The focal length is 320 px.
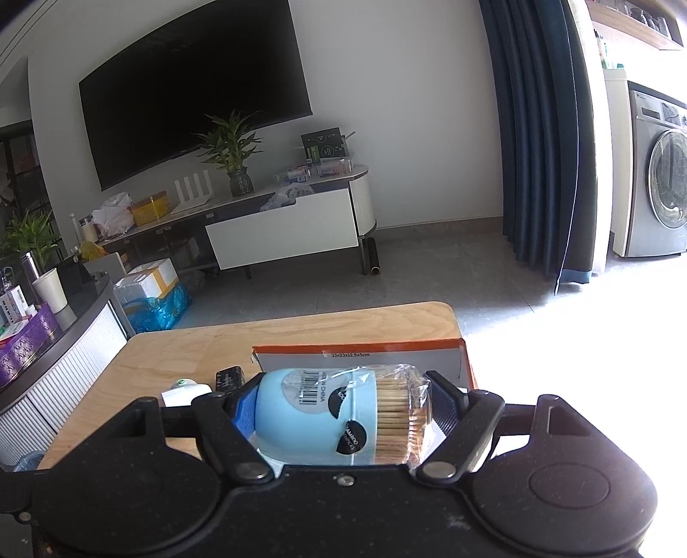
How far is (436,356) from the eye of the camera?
301 millimetres

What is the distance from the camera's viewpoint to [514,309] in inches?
38.54

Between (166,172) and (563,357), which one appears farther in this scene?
(166,172)

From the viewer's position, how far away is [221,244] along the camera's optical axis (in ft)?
3.948

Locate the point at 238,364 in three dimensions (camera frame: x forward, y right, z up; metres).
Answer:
(0.400, -0.140, -0.081)

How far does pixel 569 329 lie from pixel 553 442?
1.021 m

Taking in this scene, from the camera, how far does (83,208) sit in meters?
1.514

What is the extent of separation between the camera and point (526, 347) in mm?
828

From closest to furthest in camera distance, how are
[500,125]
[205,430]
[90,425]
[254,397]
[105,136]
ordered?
[205,430] → [254,397] → [90,425] → [500,125] → [105,136]

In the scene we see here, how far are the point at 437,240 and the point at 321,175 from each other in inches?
25.94

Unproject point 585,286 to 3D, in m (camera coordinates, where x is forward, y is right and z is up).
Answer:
(0.987, 0.930, 0.059)

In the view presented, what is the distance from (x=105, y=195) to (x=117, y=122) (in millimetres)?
475

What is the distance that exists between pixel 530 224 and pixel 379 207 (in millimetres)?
728

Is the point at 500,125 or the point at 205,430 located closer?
the point at 205,430

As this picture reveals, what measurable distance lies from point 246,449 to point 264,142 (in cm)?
156.3

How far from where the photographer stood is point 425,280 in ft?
4.087

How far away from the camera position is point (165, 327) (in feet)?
4.027

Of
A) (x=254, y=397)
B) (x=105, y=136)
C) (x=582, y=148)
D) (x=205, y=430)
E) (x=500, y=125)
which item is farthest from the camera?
(x=105, y=136)

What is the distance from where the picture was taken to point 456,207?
1483 mm

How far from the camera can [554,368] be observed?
73.8cm

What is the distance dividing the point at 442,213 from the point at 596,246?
30.90 inches

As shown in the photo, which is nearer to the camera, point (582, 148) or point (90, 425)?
point (90, 425)

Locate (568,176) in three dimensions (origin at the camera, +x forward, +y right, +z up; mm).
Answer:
(775, 704, 397)
